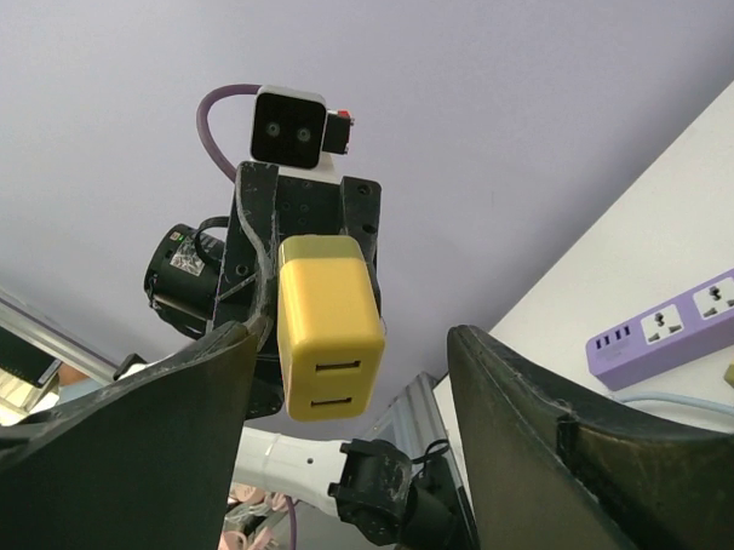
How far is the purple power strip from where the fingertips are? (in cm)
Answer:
38 cm.
